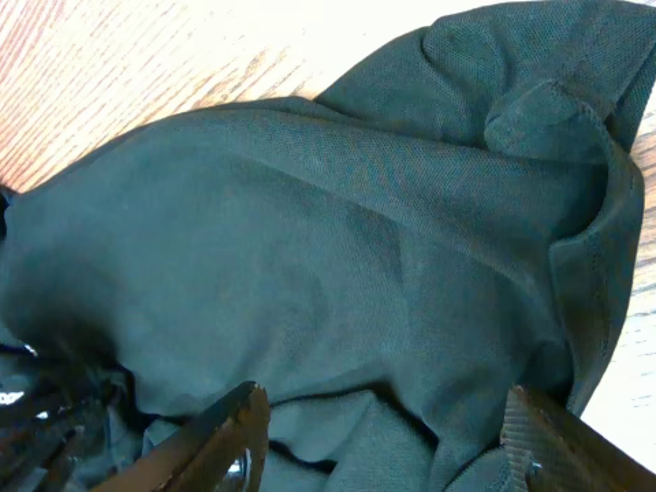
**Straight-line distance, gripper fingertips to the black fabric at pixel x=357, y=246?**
Roughly 103 mm.

